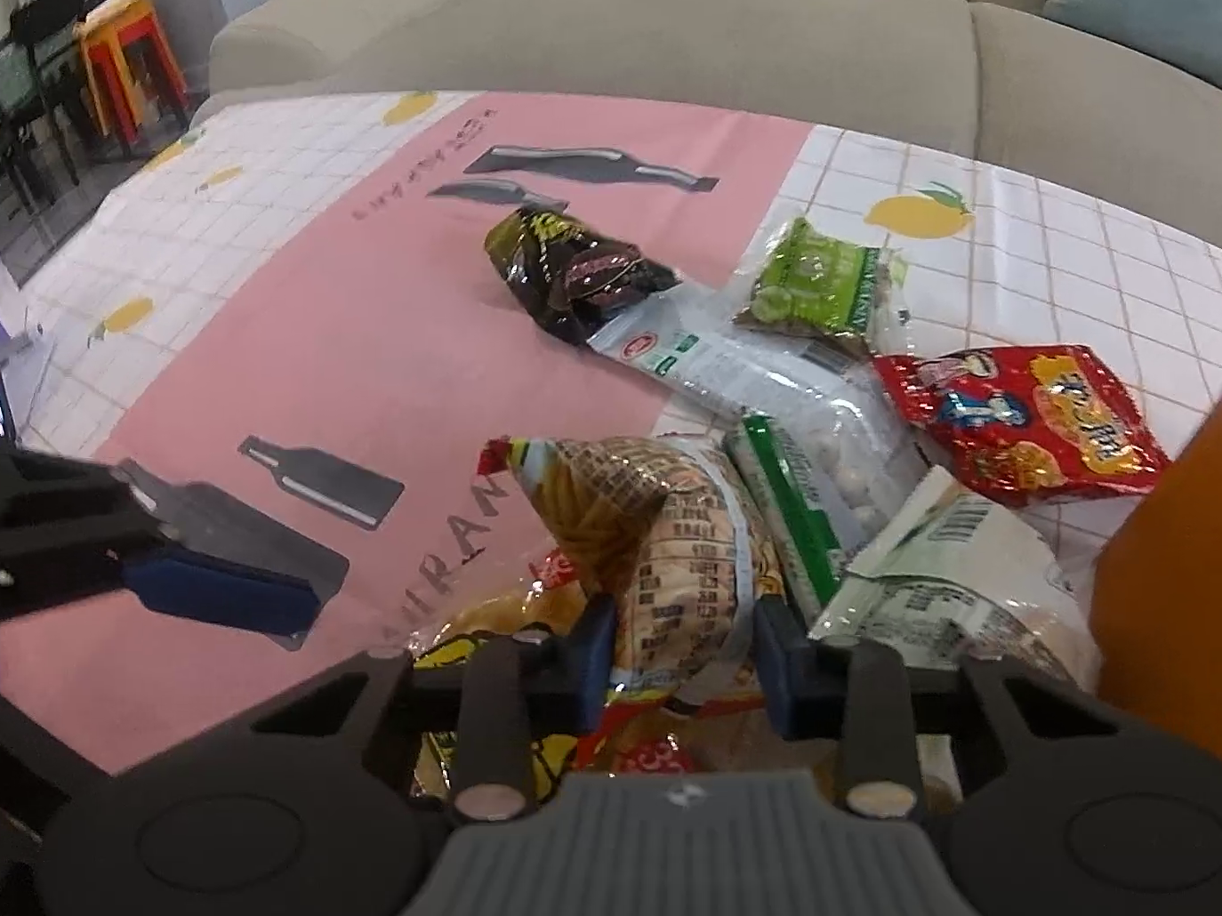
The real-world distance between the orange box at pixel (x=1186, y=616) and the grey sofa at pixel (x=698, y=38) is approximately sixty-one centimetres.
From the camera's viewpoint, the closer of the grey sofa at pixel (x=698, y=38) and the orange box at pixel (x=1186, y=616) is the orange box.
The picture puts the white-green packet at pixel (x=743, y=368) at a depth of twenty-seven centimetres.
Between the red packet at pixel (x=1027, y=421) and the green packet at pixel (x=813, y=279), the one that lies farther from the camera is the green packet.
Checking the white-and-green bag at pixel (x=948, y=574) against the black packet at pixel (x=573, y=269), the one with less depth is the white-and-green bag.
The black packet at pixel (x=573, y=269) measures five centimetres across.
